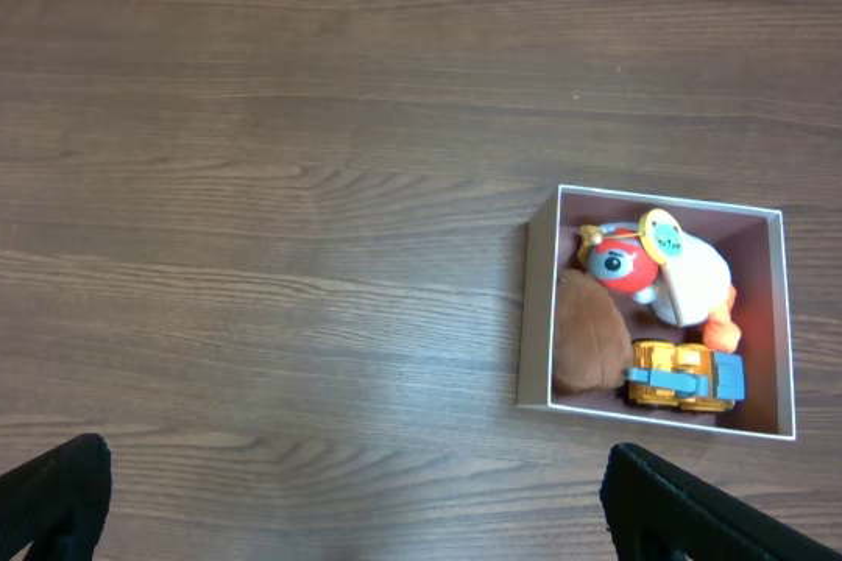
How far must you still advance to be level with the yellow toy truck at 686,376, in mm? 260
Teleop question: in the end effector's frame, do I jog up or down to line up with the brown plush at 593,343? down
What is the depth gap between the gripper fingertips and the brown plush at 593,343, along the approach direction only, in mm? 279
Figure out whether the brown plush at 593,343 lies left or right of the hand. right
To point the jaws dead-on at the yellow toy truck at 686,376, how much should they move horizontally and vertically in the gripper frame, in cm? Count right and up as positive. [26.2, -17.5]
